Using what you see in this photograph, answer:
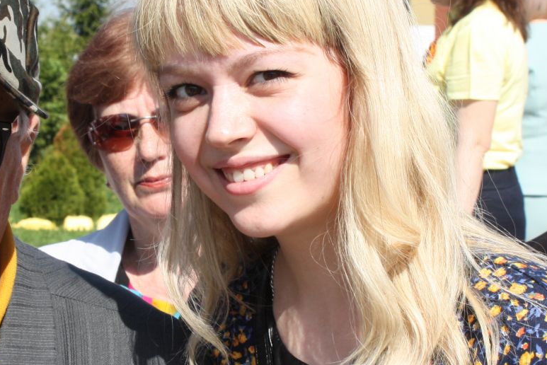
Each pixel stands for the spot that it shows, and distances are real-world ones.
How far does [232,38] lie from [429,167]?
0.42 meters

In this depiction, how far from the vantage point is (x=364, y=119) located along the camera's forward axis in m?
2.02

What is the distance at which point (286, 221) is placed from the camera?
2.06 m

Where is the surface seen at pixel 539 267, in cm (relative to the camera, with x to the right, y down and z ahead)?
(46, 15, 209)

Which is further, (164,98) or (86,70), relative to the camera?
(86,70)

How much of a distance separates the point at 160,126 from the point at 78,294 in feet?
3.77

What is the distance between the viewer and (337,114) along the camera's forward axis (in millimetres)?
2030

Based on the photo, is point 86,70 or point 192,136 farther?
point 86,70

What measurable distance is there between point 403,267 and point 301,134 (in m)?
0.30

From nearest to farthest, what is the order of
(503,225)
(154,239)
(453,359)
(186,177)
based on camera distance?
(453,359) → (186,177) → (154,239) → (503,225)

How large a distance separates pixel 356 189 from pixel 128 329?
1.98 feet

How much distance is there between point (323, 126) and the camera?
2.01 m

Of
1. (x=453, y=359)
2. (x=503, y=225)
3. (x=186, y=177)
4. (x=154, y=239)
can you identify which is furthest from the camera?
(x=503, y=225)

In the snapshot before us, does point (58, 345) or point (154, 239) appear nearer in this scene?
point (58, 345)

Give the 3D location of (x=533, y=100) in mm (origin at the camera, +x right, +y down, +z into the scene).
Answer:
(1192, -379, 5544)

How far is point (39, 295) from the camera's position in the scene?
2.32 metres

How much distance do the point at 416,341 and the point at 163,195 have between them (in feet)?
5.14

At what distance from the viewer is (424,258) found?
6.74 feet

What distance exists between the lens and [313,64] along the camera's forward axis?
199 centimetres

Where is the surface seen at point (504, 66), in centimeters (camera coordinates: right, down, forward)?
(97, -49, 508)

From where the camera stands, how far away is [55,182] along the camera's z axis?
12965 mm

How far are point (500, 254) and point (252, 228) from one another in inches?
17.5

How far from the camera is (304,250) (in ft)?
7.22
